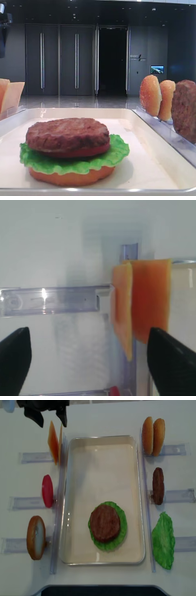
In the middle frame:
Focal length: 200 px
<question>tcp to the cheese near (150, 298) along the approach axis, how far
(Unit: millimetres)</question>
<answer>73mm.</answer>
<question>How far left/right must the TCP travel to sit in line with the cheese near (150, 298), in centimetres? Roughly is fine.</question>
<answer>Right: 6cm.</answer>
